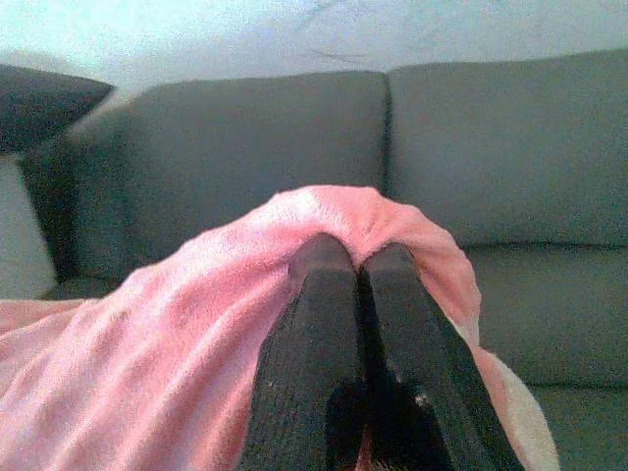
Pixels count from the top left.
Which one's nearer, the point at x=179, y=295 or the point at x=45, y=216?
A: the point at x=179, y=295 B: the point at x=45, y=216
A

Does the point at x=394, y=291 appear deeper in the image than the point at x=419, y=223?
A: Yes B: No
B

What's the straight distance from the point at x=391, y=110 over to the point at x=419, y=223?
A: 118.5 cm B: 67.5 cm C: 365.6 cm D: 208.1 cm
B

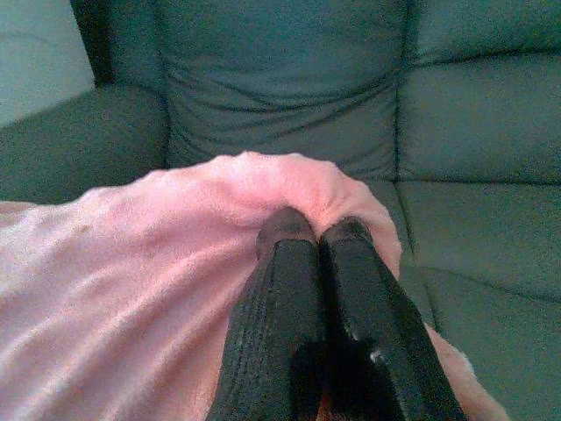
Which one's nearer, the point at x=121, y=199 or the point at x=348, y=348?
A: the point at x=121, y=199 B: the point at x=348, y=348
B

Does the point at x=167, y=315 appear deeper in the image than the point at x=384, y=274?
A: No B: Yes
B

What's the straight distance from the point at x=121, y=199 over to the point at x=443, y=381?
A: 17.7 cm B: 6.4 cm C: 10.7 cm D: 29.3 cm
C

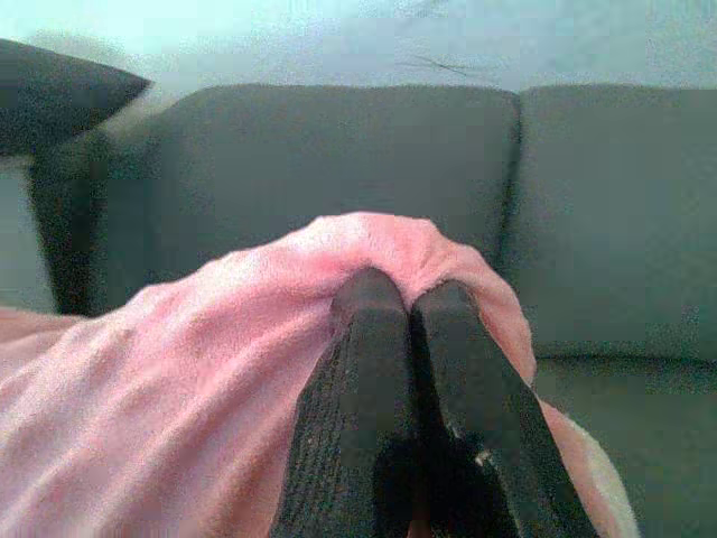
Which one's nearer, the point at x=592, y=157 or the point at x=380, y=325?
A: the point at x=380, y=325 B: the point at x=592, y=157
A

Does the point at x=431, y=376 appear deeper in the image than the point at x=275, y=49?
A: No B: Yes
A

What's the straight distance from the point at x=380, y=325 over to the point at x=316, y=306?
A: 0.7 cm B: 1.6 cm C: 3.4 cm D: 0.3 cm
C

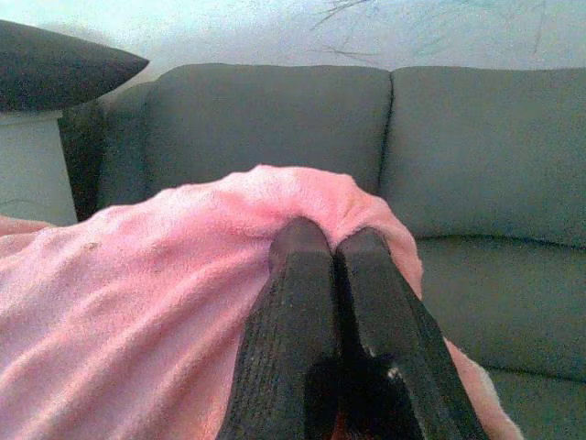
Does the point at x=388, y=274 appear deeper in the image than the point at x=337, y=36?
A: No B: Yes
A

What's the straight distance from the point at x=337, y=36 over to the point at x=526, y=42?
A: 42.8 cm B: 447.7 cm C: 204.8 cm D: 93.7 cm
A

